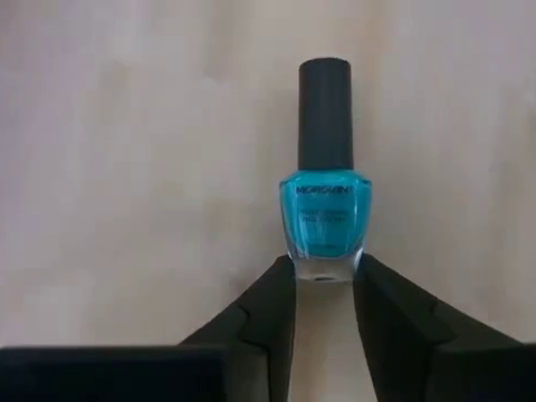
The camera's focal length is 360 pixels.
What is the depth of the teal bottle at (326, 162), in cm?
10.7
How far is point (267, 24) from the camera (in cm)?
12.2
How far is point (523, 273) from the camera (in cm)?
11.5
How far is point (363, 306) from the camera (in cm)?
9.2
